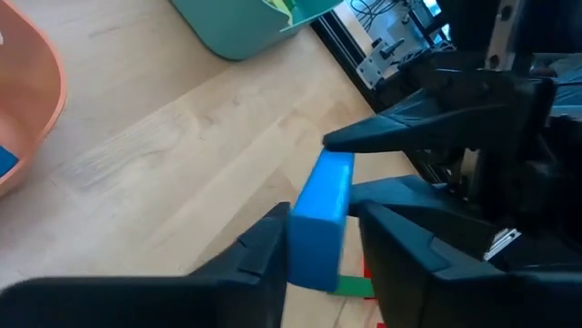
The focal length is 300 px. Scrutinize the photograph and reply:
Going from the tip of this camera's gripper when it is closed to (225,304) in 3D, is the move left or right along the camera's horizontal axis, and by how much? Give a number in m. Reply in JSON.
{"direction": "left", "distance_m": 0.019}

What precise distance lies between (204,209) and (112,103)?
0.453 feet

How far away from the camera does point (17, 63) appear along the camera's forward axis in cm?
18.2

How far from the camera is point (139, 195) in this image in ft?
0.910

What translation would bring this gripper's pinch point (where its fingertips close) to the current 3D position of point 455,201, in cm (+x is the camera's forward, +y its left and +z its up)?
(4.4, -7.5, 0.1)

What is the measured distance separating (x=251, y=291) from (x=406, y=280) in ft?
0.125

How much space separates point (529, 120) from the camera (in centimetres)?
12.0

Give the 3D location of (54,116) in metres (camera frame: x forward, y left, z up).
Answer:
(0.155, 0.127, 0.027)

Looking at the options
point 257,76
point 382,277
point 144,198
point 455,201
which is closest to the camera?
point 382,277

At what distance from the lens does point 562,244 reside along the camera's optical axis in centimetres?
13.6

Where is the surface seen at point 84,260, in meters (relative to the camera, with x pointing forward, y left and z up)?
(0.236, 0.170, -0.075)

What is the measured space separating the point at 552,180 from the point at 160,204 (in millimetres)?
292

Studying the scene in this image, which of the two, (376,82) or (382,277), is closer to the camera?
(382,277)

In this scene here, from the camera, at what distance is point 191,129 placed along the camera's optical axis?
332 millimetres

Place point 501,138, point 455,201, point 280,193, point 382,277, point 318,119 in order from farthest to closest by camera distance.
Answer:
1. point 318,119
2. point 280,193
3. point 455,201
4. point 501,138
5. point 382,277

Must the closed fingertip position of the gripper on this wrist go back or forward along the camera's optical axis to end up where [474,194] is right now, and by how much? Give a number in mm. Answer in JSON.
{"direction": "forward", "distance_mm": 43}

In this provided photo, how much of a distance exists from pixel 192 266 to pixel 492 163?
26.3cm

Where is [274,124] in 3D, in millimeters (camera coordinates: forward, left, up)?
(412, 27, 60)

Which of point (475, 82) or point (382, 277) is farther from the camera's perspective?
point (475, 82)

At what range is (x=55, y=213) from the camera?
234 mm

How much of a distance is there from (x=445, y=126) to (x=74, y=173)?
0.283m

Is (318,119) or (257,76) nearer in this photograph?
(257,76)

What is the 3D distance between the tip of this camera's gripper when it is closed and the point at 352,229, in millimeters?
353

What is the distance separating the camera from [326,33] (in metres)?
0.550

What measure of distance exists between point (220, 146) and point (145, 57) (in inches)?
4.98

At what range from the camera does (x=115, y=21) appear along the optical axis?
0.316 m

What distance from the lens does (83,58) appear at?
0.931 ft
